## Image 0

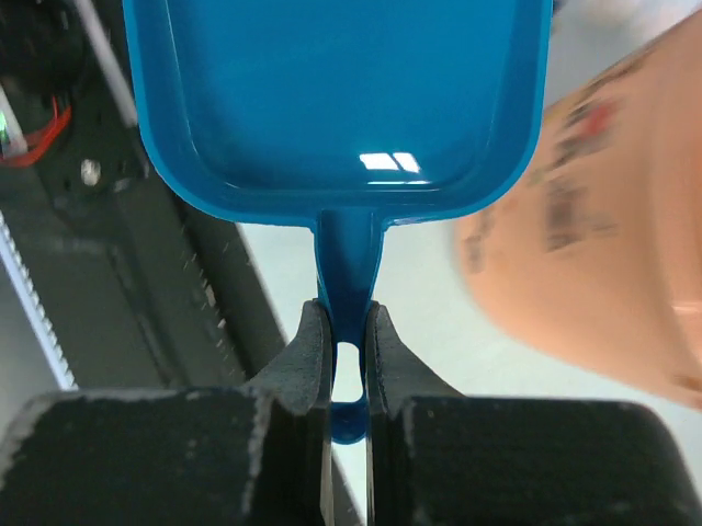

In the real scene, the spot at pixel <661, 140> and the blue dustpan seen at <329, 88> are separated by 13.1 centimeters, point to point.
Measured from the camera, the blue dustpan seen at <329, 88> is 12.7 centimeters away.
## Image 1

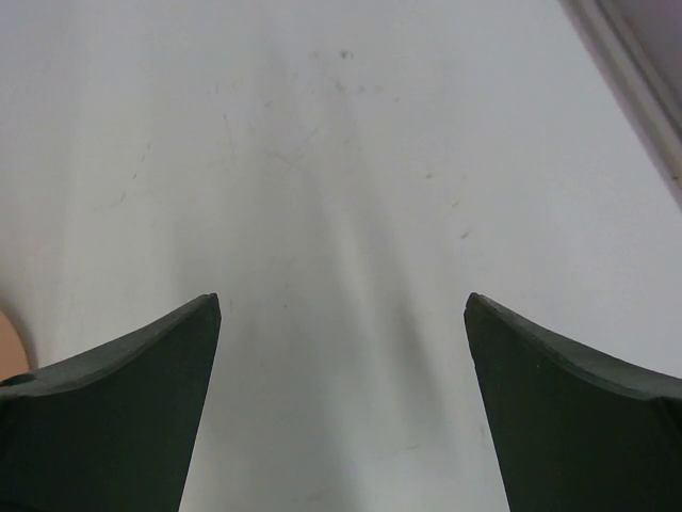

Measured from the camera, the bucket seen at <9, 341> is 28.5 centimeters away.
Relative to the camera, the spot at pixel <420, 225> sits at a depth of 28.4 centimeters.
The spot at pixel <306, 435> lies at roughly 25.2 centimeters from the camera.
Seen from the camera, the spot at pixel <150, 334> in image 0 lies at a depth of 33.8 centimeters.
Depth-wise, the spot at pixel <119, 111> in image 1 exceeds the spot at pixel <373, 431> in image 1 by 10.2 centimeters.
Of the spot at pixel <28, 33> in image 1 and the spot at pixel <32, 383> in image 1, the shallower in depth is the spot at pixel <32, 383> in image 1.
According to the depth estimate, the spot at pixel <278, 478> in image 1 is 24.7 centimeters from the camera.
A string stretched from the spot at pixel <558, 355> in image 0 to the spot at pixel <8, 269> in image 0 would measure 42.3 centimeters.
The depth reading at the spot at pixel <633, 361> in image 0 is 21.4 centimeters.
